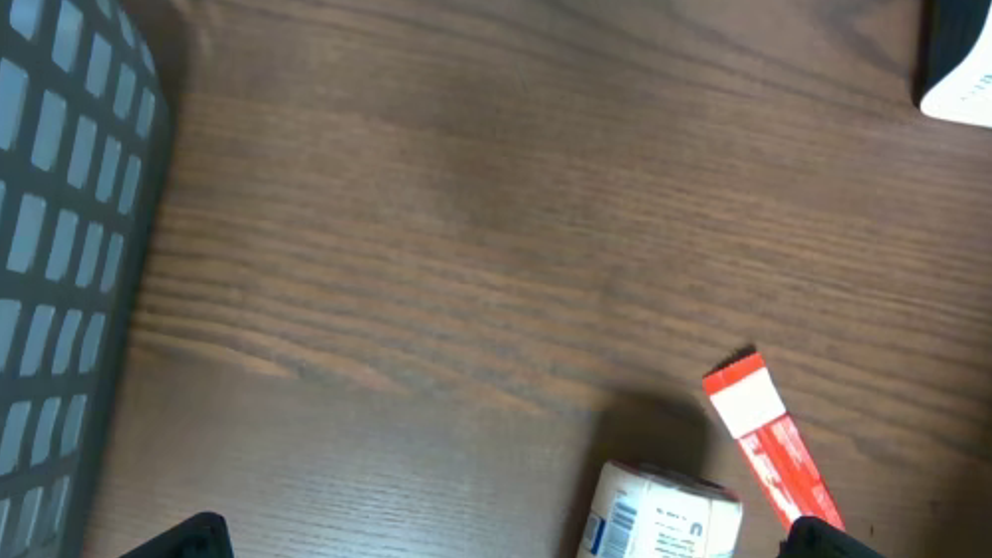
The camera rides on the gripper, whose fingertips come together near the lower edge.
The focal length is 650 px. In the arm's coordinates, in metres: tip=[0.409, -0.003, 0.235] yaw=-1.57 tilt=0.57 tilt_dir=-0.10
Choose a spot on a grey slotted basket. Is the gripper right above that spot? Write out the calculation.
Grey slotted basket: pixel (16, 114)
Spot straight below the gripper: (466, 439)
Error right in the picture ~ -0.147 m
Error up in the picture ~ 0.109 m
Picture right, in the arm's axes = (cos(yaw), sin(yaw)) = (cos(-1.57), sin(-1.57)) = (0.001, -1.000)
Picture up, in the arm's axes = (-sin(yaw), cos(yaw)) = (1.000, 0.001)
Move = error right * picture right + error up * picture up = -0.147 * (0.001, -1.000) + 0.109 * (1.000, 0.001) = (0.109, 0.147) m
Target = tip + move = (0.409, -0.003) + (0.109, 0.147) = (0.518, 0.144) m
Length of the move = sqrt(0.109**2 + 0.147**2) = 0.183 m
Lined up (within 0.02 m)? 0.183 >= 0.02, so no
